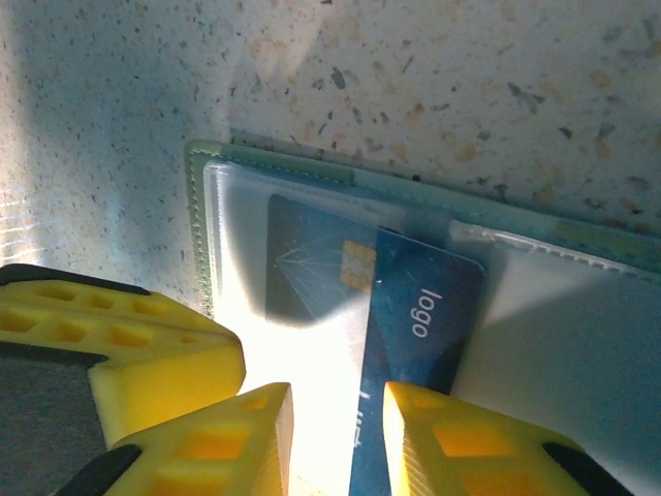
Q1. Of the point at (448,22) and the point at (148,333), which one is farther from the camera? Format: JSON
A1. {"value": "point at (148,333)"}

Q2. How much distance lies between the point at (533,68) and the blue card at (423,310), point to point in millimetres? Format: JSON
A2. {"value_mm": 49}

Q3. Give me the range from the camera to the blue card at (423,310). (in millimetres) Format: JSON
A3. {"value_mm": 85}

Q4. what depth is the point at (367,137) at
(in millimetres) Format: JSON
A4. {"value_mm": 91}

